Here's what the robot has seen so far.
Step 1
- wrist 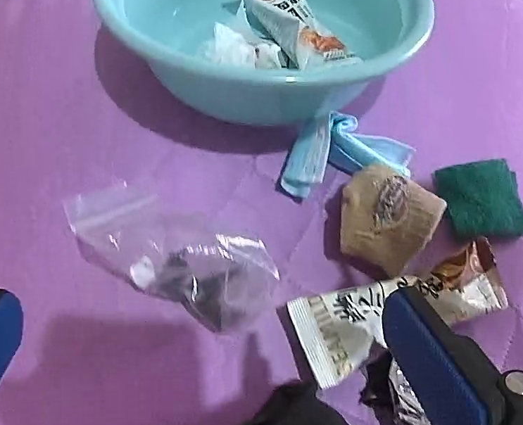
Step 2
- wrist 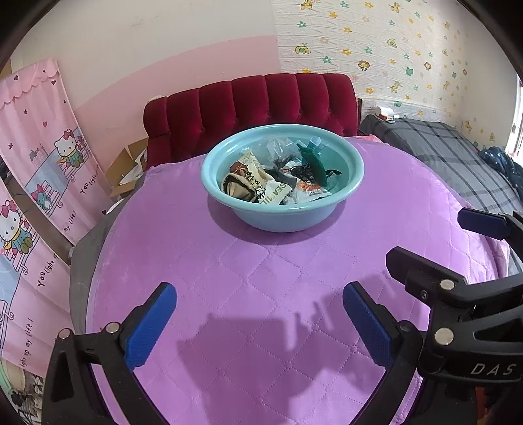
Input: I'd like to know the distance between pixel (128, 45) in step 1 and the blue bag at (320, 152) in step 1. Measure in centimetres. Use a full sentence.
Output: The segment joining pixel (128, 45) in step 1 and the blue bag at (320, 152) in step 1 has a length of 15.0 cm.
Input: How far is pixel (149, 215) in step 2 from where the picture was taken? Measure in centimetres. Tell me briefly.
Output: The depth of pixel (149, 215) in step 2 is 38.7 cm.
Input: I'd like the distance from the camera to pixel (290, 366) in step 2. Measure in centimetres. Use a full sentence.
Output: The z-distance from the camera to pixel (290, 366) in step 2 is 19.2 cm.
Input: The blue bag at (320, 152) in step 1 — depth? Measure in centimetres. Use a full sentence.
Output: Seen from the camera, the blue bag at (320, 152) in step 1 lies at a depth of 30.5 cm.
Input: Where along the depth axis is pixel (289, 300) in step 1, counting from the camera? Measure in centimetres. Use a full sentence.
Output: The image puts pixel (289, 300) in step 1 at a depth of 28.5 cm.
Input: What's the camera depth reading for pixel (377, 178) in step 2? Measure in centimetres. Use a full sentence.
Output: Looking through the camera, pixel (377, 178) in step 2 is about 38.9 cm away.
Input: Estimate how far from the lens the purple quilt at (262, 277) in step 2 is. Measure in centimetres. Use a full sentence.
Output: The camera's distance to the purple quilt at (262, 277) in step 2 comes out to 27.5 cm.
